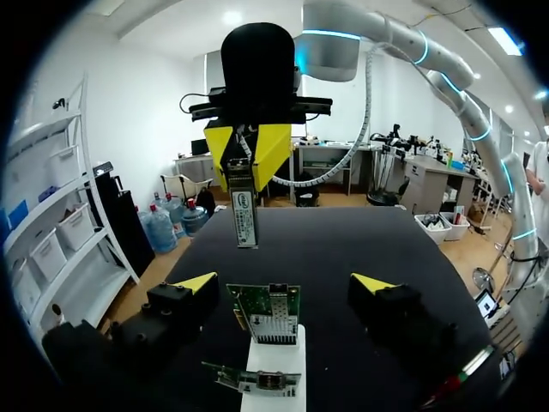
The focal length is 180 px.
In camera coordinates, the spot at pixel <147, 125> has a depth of 1.60 m.
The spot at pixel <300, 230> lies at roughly 0.49 m from the camera.
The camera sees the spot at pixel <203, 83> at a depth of 2.31 m.
